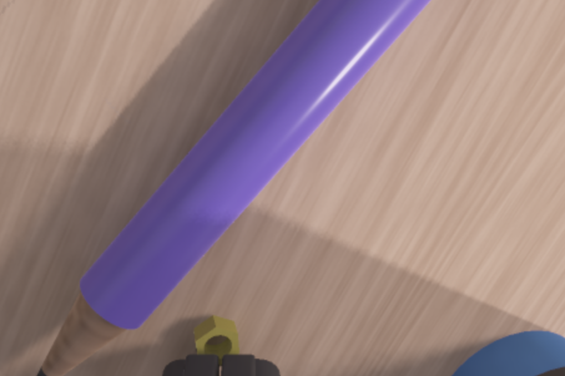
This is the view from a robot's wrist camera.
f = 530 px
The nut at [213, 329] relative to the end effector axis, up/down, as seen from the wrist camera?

0.011 m up.

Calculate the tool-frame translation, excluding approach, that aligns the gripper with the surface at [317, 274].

0.022 m right and 0.018 m up, roughly.

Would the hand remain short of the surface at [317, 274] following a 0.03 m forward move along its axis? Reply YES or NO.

NO

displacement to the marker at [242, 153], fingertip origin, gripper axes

To get to the marker at [242, 153]: 0.006 m right, 0.056 m up and 0.003 m back.

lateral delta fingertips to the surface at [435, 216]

Looks like 0.051 m right.

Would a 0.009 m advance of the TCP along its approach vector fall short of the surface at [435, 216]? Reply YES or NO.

YES

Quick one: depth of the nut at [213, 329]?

It's 0.118 m away.

